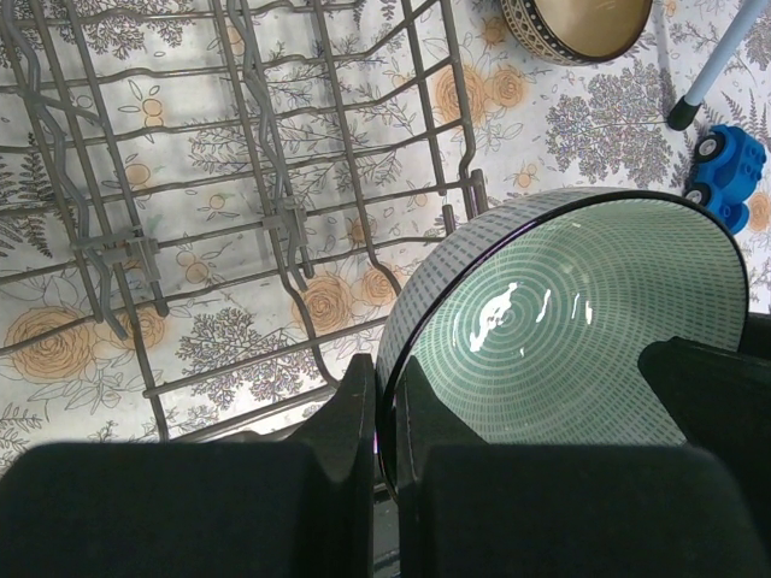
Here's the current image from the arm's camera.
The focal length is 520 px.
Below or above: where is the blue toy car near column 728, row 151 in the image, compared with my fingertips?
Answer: above
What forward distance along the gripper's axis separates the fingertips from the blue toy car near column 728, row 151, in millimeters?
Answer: 298
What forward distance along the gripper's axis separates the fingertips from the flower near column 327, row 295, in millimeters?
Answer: 129
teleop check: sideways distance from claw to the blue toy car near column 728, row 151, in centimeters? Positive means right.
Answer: 28.6
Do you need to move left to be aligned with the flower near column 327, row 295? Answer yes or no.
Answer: yes
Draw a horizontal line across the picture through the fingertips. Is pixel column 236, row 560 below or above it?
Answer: below
